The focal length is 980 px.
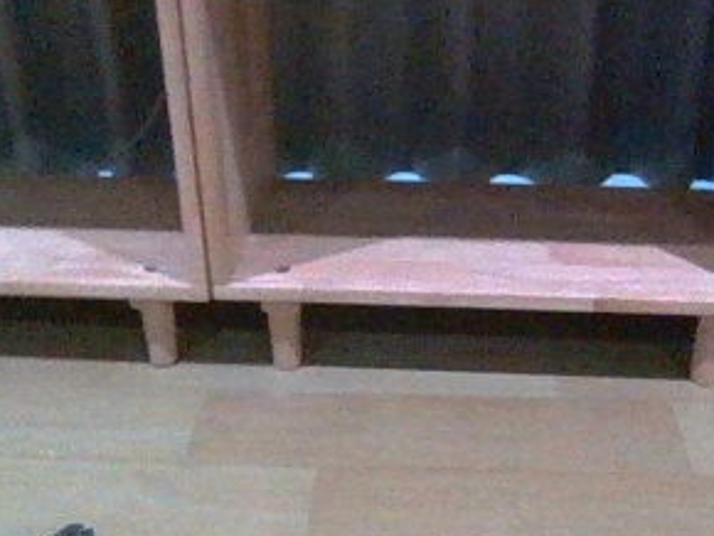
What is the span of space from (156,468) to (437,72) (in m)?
0.577

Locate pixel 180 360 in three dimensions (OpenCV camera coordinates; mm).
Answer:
(-197, 106, 1115)

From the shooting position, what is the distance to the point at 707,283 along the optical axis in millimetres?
1036

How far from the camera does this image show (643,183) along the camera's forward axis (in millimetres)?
1251

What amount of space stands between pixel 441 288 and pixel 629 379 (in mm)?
231

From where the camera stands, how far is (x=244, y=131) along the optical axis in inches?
42.47

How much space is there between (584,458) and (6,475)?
55.9cm

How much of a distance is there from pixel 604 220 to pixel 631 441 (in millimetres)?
304

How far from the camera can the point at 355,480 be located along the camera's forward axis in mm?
925

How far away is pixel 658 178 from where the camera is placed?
4.090 feet

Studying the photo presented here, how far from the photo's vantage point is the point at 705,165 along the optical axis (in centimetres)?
122.9

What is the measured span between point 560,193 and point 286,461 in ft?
1.642

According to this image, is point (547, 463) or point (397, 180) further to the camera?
point (397, 180)

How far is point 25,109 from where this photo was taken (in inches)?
49.93

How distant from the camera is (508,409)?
1.015 meters

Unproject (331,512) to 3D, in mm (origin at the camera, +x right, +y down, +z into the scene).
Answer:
(-23, 225, 888)

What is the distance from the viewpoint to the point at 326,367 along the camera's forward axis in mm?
1103

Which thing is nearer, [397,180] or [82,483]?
[82,483]

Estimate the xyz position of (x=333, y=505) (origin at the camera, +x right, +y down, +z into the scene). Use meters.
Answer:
(-0.021, 0.220, 0.895)
